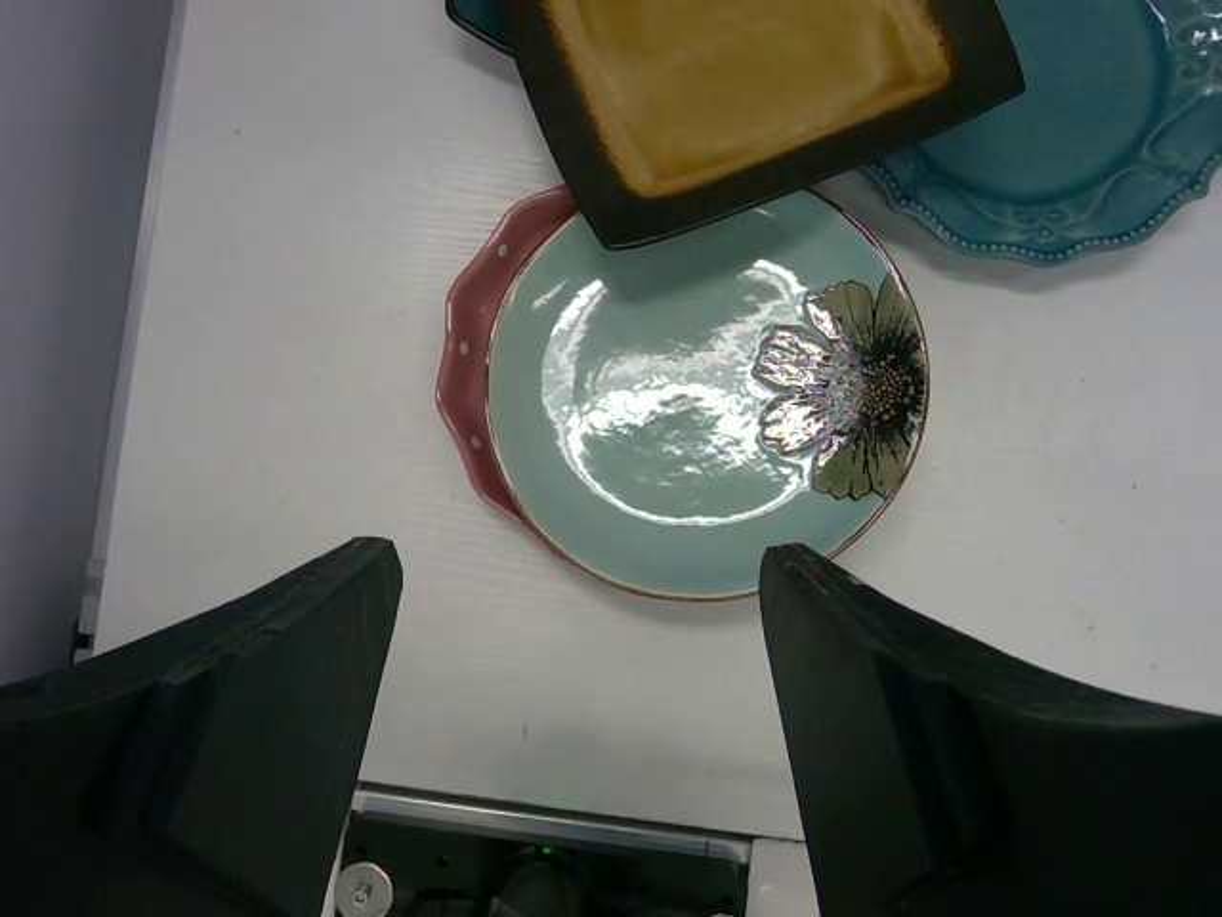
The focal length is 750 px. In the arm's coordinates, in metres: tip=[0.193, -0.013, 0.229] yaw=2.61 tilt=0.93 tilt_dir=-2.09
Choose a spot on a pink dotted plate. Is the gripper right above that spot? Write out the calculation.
Pink dotted plate: at (464, 373)
Where the gripper would land: (600, 529)
Offset right in the picture: about -0.065 m
Offset up in the picture: about 0.073 m
Picture right, in the arm's axes = (cos(yaw), sin(yaw)) = (cos(2.61), sin(2.61)) = (-0.862, 0.507)
Picture up, in the arm's axes = (-sin(yaw), cos(yaw)) = (-0.507, -0.862)
Move = offset right * picture right + offset up * picture up = -0.065 * (-0.862, 0.507) + 0.073 * (-0.507, -0.862) = (0.019, -0.096) m
New position = tip + move = (0.193, -0.013) + (0.019, -0.096) = (0.212, -0.109) m
Distance to move = sqrt(0.019^2 + (-0.096)^2) = 0.098 m
Lined up (within 0.02 m)? 0.098 >= 0.02, so no
